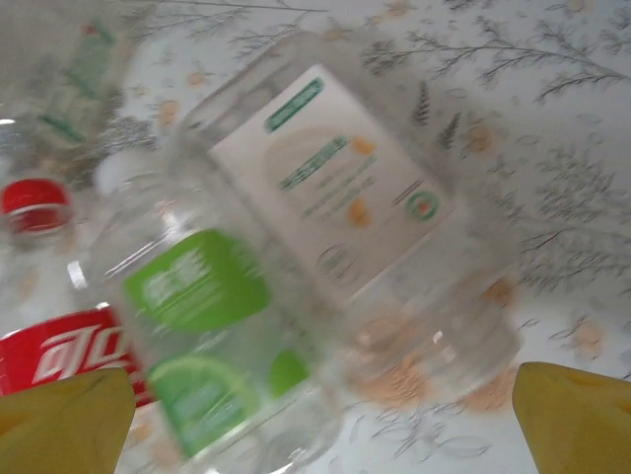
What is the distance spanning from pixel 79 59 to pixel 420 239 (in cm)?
20.4

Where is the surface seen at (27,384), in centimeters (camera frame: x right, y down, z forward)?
(-10.9, 5.5, 14.3)

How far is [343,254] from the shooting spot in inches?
5.79

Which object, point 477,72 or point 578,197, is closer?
point 578,197

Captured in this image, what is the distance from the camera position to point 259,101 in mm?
167

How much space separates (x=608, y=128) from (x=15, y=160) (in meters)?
0.35

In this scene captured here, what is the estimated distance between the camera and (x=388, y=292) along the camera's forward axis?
143 millimetres

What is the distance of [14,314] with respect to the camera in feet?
0.73

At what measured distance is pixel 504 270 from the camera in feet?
0.61

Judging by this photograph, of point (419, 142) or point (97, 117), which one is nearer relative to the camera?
point (419, 142)

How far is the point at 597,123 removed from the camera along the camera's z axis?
0.638 ft

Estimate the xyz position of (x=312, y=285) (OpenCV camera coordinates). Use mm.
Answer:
(-2, 19, 147)

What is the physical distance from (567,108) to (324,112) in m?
0.13

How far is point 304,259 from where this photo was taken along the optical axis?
0.488ft

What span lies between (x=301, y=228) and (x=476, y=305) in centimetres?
7.3

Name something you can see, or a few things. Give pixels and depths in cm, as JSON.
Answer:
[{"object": "white-labelled bottle", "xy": [335, 188], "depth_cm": 15.4}]

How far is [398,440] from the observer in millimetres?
175

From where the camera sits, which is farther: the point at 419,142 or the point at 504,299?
the point at 419,142
